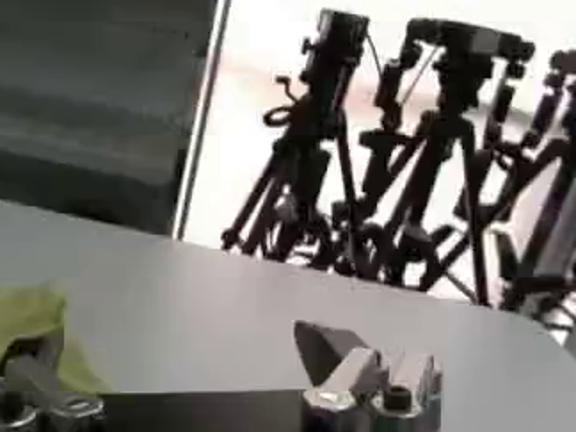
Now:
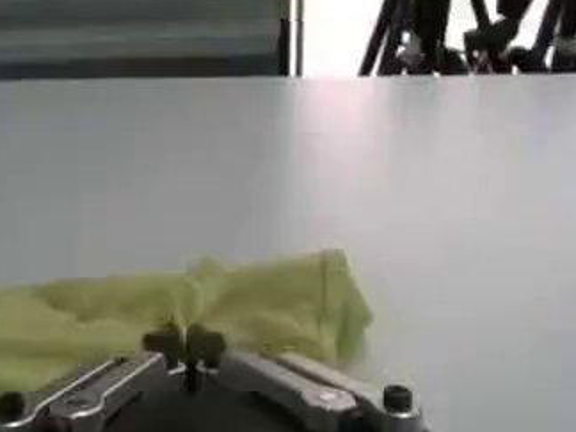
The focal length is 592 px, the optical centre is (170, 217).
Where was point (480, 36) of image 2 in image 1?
[345, 209]
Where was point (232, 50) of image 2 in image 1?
[128, 173]
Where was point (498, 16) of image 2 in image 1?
[362, 194]
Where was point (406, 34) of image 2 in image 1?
[286, 188]
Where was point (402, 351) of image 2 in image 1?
out of view
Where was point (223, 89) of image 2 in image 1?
[108, 238]
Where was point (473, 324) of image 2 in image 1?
out of view
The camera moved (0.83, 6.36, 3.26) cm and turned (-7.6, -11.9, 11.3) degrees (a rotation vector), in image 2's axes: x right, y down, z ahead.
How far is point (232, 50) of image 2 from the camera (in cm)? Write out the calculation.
In image 1: (128, 173)
Lens distortion: small
Corrected for the turn = (128, 173) rotated by (7.6, 11.9, -11.3) degrees = (235, 90)
Disparity in y = 90 - 50 = 40 px
Pixels from centre = 90 - 217 = -127 px
Depth = (focal length * move down - pixels from centre * move ahead) / disparity = (592 * 6.36 - (-127) * 3.26) / 40 = (3765.12 - (-414.02)) / 40 = 4179.14 / 40 = 104.5 cm
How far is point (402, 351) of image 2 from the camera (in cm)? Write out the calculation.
In image 1: out of view, so can't triangulate
Depth ~ 23.9 cm
